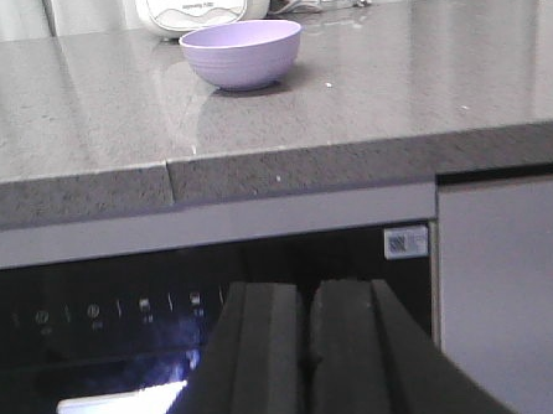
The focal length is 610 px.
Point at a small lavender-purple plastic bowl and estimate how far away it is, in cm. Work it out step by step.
Location: (239, 56)
Edges: (184, 55), (295, 55)
Span in pixels = 295 - 184 = 111 px
True span ≈ 11.8 cm
Depth = focal length × true span / span in pixels = 610 × 11.8 / 111 = 64.8 cm
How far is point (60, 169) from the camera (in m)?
0.520
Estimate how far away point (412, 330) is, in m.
0.097
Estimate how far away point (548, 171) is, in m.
0.550
